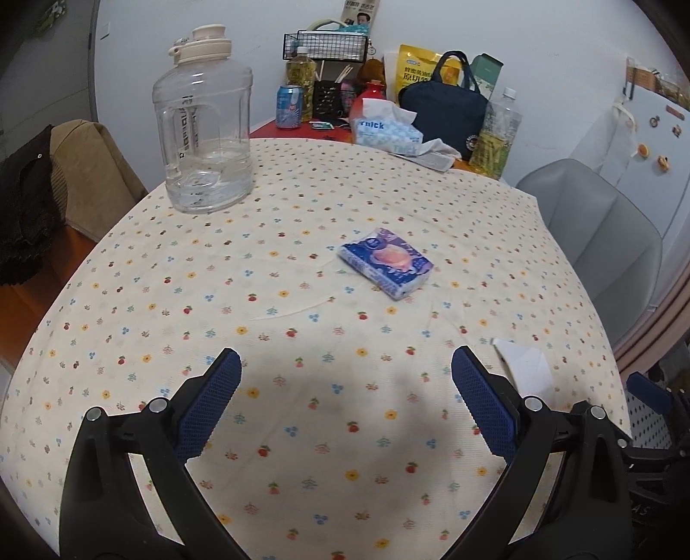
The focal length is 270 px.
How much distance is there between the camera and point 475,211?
14.74 inches

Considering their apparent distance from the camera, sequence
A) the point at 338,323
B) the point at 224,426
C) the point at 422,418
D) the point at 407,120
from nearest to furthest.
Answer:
the point at 224,426, the point at 422,418, the point at 338,323, the point at 407,120

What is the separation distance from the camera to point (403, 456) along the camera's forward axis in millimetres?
133

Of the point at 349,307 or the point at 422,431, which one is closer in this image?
the point at 422,431

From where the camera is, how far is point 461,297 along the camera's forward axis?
23.7 cm

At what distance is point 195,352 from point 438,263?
0.241 meters

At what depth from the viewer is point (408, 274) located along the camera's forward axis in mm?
226

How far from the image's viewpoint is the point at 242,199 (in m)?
0.312

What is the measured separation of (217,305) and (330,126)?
2.030 feet

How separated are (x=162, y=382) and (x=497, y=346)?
0.266 metres

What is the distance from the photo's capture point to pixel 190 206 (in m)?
0.275

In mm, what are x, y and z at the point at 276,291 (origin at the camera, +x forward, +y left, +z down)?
(216, 56, 13)

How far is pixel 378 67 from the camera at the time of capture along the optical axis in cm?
67.2

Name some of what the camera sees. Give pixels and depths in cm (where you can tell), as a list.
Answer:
- blue tissue packet [386, 263]: 23.0 cm
- large clear water jug [205, 129]
- tissue box [384, 132]: 47.6 cm

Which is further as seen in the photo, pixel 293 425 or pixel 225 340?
pixel 225 340

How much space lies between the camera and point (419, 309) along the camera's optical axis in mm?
220

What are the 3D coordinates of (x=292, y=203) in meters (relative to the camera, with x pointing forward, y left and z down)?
(0.317, 0.065, -0.090)

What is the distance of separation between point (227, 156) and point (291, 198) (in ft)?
0.327
